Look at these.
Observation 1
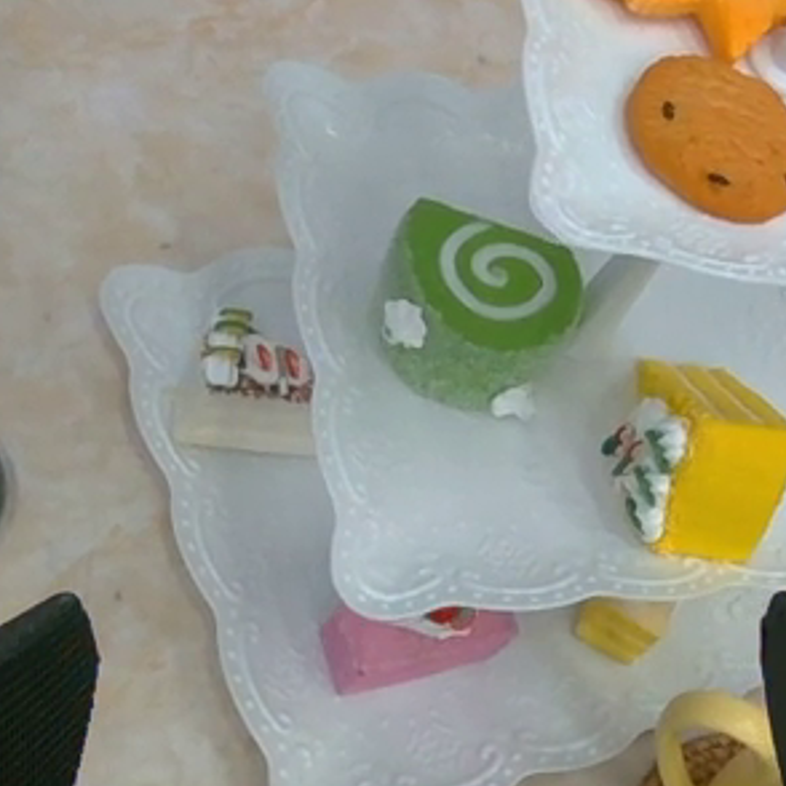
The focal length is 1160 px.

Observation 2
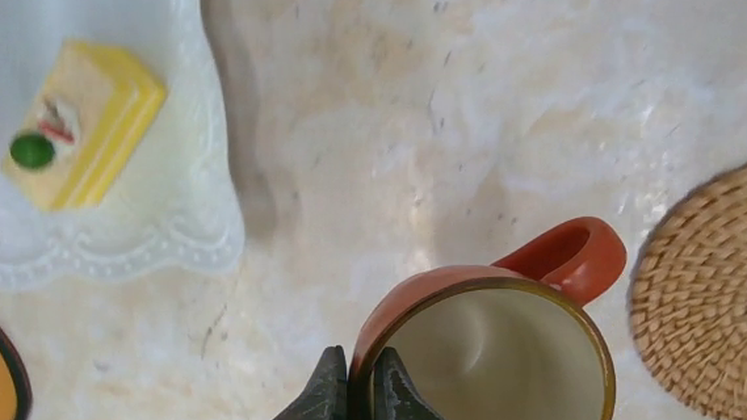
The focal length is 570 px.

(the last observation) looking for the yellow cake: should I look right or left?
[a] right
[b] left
[b]
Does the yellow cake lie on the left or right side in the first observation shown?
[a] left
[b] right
[b]
